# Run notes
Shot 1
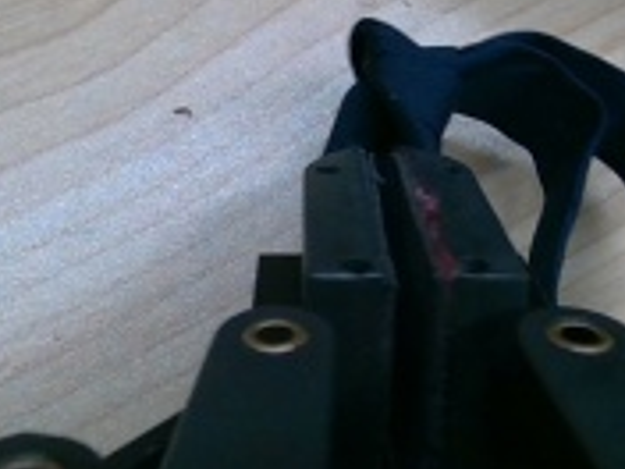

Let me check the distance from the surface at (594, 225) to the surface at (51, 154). 81 mm
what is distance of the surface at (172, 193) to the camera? 119 mm
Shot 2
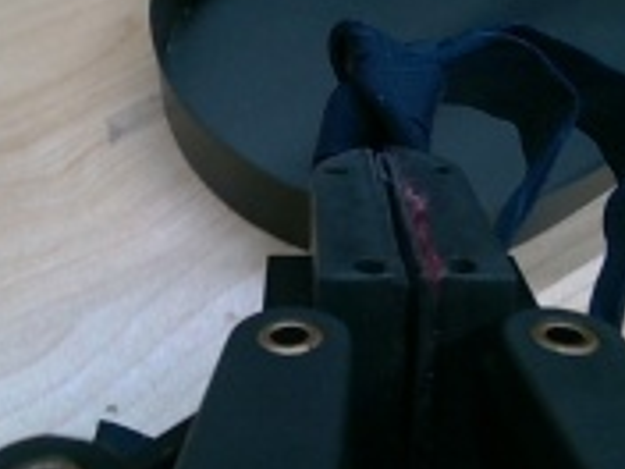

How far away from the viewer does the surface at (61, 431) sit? 194 mm
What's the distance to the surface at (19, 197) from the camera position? 226 mm
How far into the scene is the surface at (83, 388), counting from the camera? 199 mm
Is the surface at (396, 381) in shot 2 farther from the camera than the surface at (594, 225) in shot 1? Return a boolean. false
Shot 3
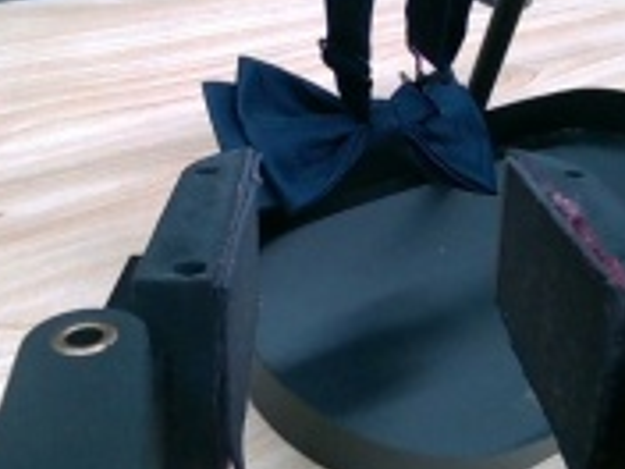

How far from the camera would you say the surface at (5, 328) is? 305 mm
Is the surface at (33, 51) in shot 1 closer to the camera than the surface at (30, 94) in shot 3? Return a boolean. true
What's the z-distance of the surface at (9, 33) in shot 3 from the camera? 436 mm
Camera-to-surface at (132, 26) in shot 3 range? 457 mm
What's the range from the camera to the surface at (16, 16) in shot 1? 126 mm
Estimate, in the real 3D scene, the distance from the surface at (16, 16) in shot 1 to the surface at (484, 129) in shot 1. 79 mm
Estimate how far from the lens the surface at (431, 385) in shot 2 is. 81 mm
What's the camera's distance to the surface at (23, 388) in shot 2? 198 mm
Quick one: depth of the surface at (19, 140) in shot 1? 119 mm
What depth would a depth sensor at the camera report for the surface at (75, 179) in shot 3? 365 mm
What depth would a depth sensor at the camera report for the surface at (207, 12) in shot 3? 478 mm
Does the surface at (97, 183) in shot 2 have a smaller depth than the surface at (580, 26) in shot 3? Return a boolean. true
